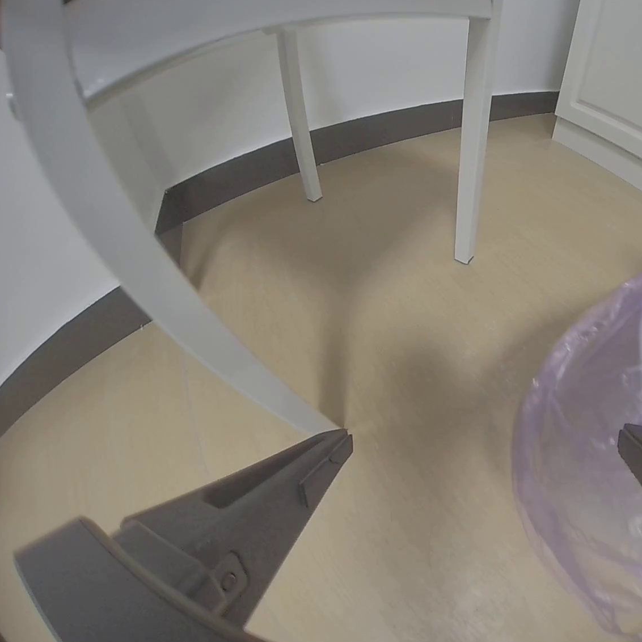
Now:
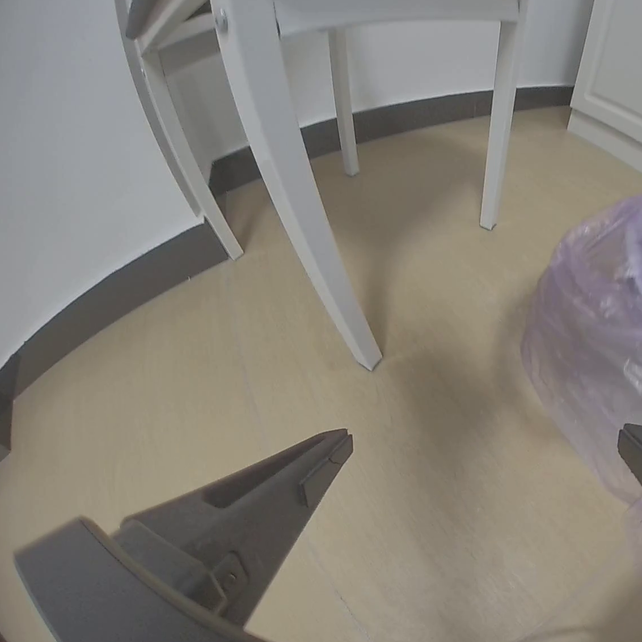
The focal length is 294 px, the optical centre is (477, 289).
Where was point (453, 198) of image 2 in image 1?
[424, 225]
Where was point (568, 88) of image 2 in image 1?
[552, 95]
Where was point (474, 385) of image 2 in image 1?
[447, 462]
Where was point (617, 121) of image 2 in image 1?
[606, 130]
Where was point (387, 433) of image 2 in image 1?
[350, 518]
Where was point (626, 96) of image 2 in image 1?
[616, 102]
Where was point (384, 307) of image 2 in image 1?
[344, 365]
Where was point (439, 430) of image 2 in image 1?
[408, 515]
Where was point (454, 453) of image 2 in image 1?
[426, 540]
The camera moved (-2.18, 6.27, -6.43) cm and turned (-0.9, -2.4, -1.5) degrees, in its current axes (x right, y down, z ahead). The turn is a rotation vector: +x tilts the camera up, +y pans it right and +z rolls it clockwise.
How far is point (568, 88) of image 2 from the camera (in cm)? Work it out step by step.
Match in image 1: (552, 95)
Lens distortion: too large to triangulate
Depth by eye ≈ 106.8 cm
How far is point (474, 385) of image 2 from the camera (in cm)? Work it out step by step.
Match in image 1: (447, 462)
Lens distortion: too large to triangulate
Depth by eye ≈ 36.3 cm
